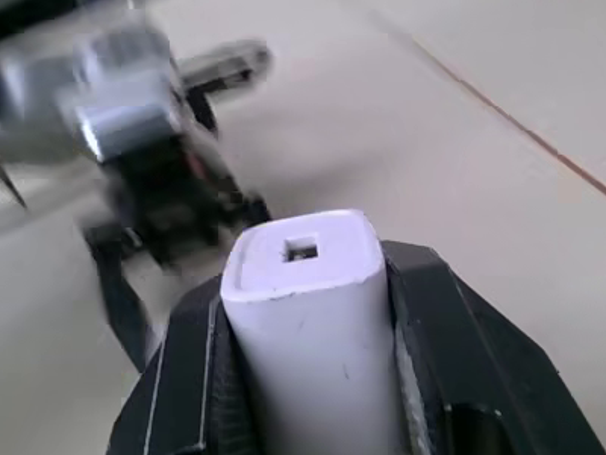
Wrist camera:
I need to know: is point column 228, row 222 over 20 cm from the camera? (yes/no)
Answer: yes
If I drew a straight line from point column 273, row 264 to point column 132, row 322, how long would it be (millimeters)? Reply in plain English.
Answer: The real-world distance between point column 273, row 264 and point column 132, row 322 is approximately 211 mm.
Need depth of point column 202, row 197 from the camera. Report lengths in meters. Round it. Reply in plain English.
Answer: Point column 202, row 197 is at a depth of 0.28 m.
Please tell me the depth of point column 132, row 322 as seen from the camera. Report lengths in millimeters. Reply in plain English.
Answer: From the lens, point column 132, row 322 is about 273 mm away.
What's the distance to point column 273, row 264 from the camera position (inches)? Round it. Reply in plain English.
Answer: Seen from the camera, point column 273, row 264 lies at a depth of 3 in.
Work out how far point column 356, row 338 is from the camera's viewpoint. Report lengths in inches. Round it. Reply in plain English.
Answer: From the lens, point column 356, row 338 is about 3 in away.
